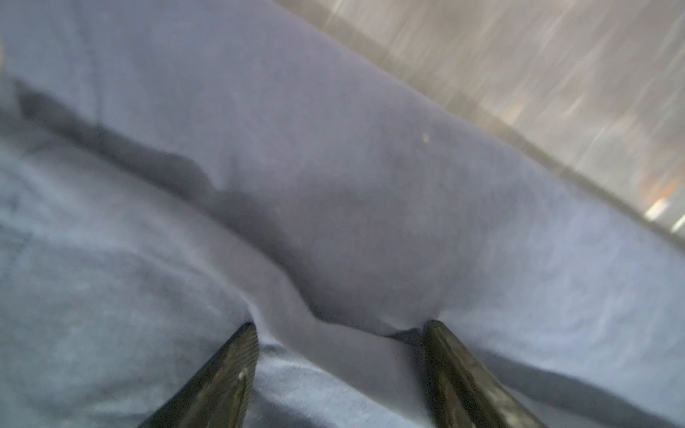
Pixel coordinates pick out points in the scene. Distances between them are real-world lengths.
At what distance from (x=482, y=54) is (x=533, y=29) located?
19mm

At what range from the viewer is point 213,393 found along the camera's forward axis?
2.53 inches

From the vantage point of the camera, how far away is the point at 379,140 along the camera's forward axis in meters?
0.09

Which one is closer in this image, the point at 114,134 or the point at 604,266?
the point at 114,134

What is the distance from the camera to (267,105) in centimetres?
8.0

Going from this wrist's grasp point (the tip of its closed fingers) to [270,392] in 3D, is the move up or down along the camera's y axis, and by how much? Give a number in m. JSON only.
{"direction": "down", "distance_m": 0.019}

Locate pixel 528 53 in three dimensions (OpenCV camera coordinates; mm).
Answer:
(66, -51, 84)

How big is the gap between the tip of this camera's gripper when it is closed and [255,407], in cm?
4.3

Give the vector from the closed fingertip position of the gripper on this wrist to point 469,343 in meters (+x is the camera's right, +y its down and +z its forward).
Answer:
(0.055, 0.003, 0.007)

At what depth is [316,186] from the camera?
87 mm

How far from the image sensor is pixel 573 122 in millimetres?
90

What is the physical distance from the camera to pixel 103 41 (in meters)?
0.07

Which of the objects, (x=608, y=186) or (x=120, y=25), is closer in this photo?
(x=120, y=25)

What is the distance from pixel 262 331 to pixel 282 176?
0.183 feet

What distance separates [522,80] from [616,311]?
0.10 meters

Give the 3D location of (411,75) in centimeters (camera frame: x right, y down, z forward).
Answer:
(2.4, -4.3, 8.3)

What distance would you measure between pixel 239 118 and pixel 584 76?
0.12 m

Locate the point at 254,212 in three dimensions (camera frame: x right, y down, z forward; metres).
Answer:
(-0.031, 0.002, 0.086)

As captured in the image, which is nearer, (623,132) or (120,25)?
(120,25)

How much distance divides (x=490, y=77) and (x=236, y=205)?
9.9 cm

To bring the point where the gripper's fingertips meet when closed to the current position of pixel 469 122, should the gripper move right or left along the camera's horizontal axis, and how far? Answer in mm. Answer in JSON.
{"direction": "right", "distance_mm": 47}

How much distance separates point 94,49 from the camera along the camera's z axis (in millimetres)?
72

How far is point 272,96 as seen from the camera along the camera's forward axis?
8.0cm

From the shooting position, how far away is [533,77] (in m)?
0.09
